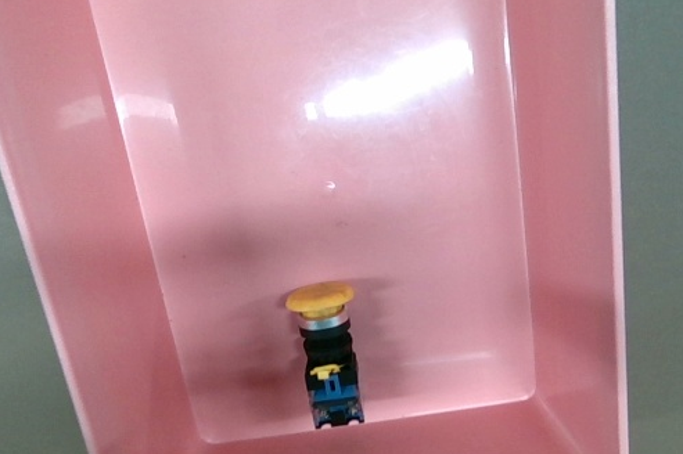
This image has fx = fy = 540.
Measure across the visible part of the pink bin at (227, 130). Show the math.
Real size ≈ 24.4 cm
Edges: (31, 262), (621, 243)
Apparent size = √((621 − 31)² + (262 − 243)²) = 590 px
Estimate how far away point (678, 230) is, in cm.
31.3
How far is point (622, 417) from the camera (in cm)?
23.5
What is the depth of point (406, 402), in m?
0.343
